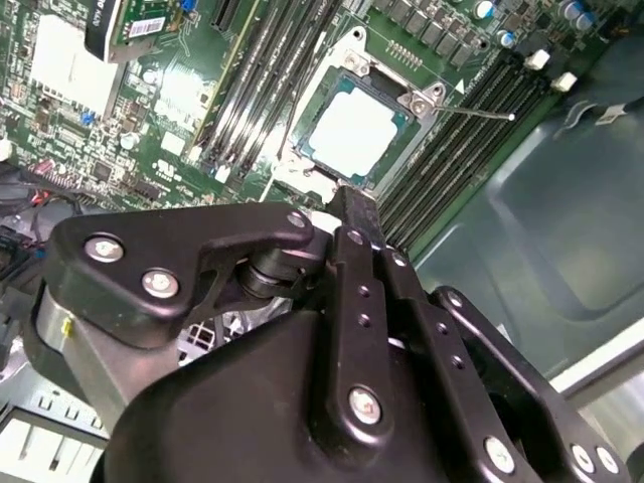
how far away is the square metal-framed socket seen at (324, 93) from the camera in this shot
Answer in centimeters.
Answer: 23.5 centimeters
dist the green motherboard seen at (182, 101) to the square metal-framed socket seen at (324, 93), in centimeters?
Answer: 8.7 centimeters
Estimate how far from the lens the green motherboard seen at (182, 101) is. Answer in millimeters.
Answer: 244 millimeters
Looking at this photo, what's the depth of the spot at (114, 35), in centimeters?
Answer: 16.2 centimeters
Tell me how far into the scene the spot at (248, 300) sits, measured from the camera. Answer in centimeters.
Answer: 10.7 centimeters
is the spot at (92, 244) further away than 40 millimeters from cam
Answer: Yes
